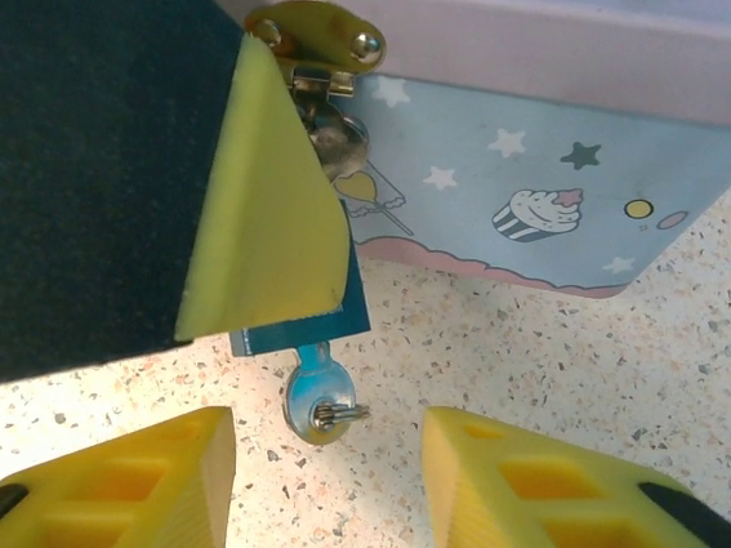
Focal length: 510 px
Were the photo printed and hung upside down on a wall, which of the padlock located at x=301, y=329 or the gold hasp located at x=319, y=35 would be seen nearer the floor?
the gold hasp
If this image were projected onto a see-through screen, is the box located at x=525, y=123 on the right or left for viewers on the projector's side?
right
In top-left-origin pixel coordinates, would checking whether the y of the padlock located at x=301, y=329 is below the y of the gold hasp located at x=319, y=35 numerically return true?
no
